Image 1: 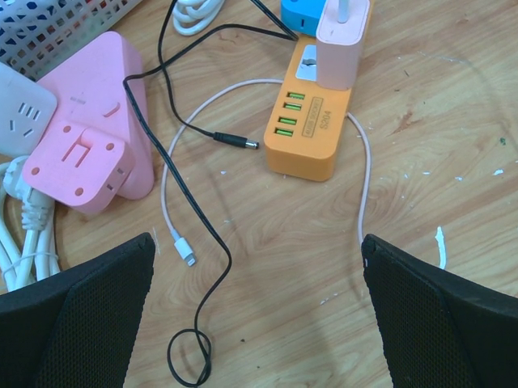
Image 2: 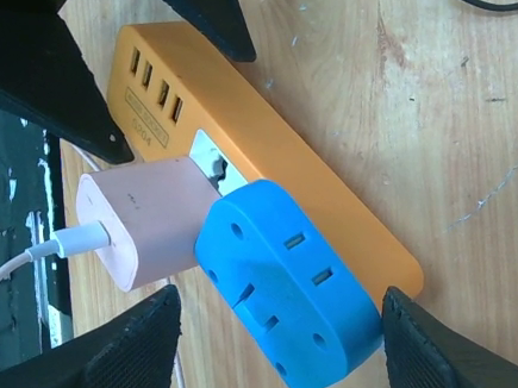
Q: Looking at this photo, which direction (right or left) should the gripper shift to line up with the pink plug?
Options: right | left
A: left
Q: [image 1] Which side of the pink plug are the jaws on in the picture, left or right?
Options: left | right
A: left
